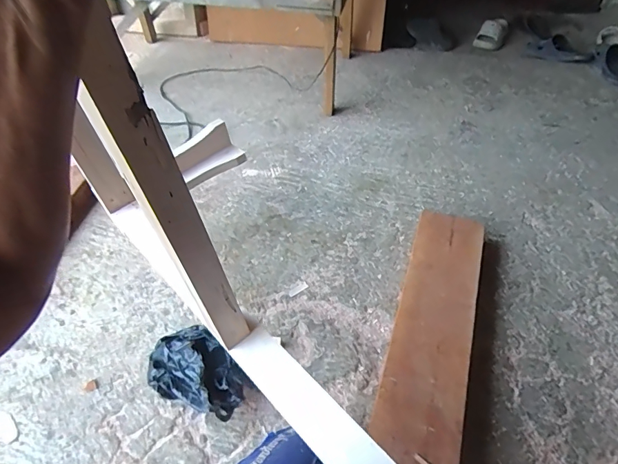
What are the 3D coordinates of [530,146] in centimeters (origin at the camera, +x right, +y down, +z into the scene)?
(69.7, -26.8, 135.3)

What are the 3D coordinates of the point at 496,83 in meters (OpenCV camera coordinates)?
(0.704, -0.559, 1.614)

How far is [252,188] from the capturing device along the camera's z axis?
4.048 feet

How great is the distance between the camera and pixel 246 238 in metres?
1.106

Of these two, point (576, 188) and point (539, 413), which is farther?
point (576, 188)

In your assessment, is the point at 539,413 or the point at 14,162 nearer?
the point at 14,162

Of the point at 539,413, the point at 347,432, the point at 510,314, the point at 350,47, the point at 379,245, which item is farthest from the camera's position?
the point at 350,47

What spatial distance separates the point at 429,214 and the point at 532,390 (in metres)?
0.445

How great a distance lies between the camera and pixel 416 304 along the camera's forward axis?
0.894 meters

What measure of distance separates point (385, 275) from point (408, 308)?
15.1 centimetres

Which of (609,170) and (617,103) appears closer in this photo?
(609,170)

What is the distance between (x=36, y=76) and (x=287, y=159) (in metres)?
1.105

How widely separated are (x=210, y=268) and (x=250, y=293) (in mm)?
479

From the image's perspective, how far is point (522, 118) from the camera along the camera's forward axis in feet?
4.757

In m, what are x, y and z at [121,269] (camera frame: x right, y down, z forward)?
(-0.453, 0.091, 1.034)

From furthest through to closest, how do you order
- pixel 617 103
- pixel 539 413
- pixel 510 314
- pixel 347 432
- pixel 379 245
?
pixel 617 103 → pixel 379 245 → pixel 510 314 → pixel 539 413 → pixel 347 432

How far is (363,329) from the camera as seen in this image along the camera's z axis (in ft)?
3.082

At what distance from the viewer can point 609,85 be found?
5.072ft

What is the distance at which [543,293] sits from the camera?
3.247ft

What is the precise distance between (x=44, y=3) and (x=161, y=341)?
2.545ft

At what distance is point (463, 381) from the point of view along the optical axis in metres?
0.789

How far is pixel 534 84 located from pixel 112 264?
5.122 ft

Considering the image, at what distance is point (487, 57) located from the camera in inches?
69.64
